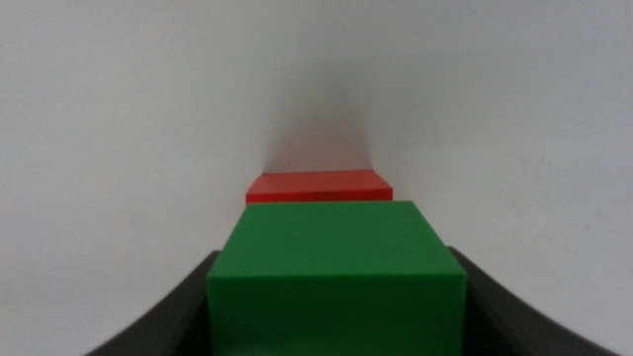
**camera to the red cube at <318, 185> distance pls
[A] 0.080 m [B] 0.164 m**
[B] 0.164 m

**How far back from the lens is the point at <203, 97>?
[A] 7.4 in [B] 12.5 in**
[A] 7.4 in

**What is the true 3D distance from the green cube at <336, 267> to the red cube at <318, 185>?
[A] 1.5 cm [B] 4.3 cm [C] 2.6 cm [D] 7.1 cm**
[D] 7.1 cm

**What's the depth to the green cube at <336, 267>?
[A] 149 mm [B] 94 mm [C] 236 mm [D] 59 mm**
[B] 94 mm

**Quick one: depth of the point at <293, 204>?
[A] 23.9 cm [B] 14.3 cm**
[B] 14.3 cm

